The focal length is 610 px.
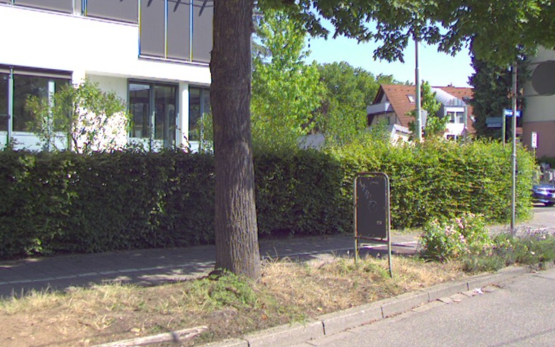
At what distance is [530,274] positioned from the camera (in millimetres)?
9237

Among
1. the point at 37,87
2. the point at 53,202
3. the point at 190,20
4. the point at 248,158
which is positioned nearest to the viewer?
the point at 190,20

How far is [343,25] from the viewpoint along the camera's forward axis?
703cm

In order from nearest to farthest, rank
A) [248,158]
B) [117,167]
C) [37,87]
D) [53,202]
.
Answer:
1. [53,202]
2. [117,167]
3. [248,158]
4. [37,87]

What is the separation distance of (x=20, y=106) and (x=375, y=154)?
27.2 feet

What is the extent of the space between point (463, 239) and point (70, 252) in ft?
20.1

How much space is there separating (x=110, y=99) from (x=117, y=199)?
22.5 ft

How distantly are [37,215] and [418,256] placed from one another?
576 cm

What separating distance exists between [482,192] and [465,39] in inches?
220

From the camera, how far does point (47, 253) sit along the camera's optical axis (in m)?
8.78

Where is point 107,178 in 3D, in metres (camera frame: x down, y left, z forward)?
(0.07, 2.62, 9.15)

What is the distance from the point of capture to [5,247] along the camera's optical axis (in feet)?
27.5

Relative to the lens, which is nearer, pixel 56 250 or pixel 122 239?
pixel 56 250

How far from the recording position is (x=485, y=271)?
8891 mm

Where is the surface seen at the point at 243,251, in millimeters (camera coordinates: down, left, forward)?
(1210, 574, 9900)

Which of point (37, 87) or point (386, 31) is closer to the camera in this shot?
point (386, 31)

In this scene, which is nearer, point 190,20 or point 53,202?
point 190,20

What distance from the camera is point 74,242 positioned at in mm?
8909

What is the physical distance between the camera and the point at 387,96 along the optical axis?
260 ft

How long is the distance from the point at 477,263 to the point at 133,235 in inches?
200

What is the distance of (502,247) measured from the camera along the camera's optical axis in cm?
963

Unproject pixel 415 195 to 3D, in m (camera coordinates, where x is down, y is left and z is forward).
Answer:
(0.46, -3.03, 14.06)

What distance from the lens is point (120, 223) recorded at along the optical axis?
9322 mm
